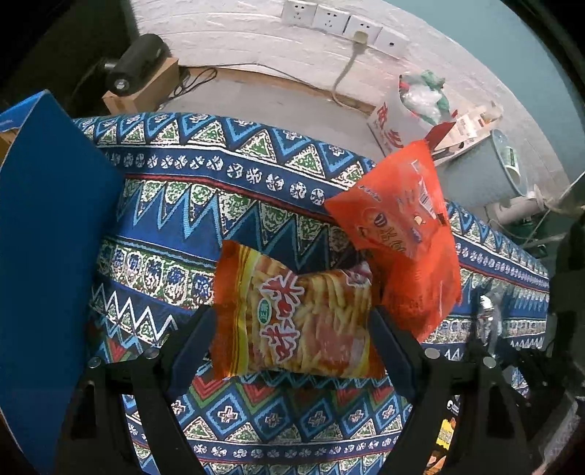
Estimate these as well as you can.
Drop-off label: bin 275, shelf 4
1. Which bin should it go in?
Bin 275
2. Could you estimate how far point (285, 76) is from the camera?
By my estimate, point (285, 76) is 590mm from the camera.
3. Find the distance between the wooden block at (147, 88) and the camera.
From the viewpoint of this photo, the wooden block at (147, 88) is 452mm away.
4. Depth ordering question: the patterned tablecloth at (219, 190) in front of the red-orange bag at (402, 249) relative to the camera? (yes/no)
No
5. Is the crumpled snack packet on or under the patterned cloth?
On
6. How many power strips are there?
There is one power strip.
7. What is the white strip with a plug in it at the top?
A power strip
